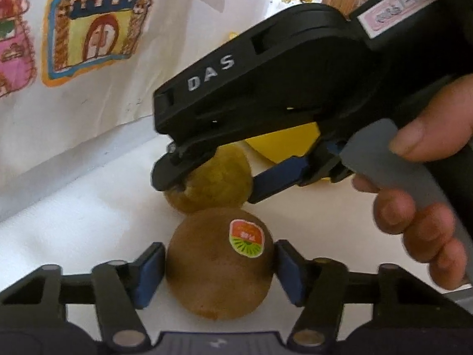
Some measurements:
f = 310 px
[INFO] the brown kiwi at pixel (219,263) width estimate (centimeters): 4.8
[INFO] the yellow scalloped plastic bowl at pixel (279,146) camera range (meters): 0.281
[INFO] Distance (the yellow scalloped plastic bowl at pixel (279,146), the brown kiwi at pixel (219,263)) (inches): 7.0
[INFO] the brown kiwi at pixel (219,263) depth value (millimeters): 123
